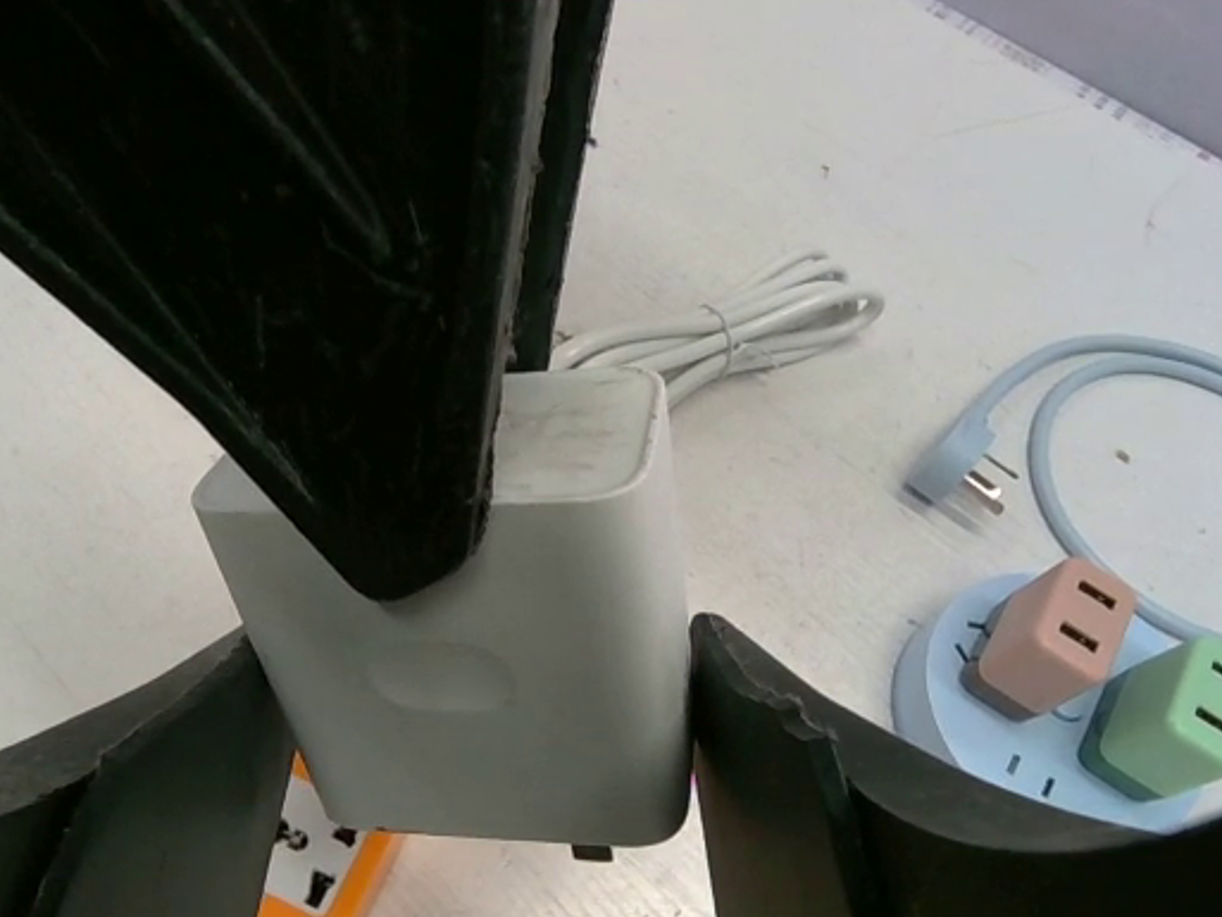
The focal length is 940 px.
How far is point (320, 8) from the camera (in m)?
0.070
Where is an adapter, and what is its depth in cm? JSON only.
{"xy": [1177, 720], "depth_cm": 27.5}
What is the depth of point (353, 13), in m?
0.070
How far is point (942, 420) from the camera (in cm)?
41.9
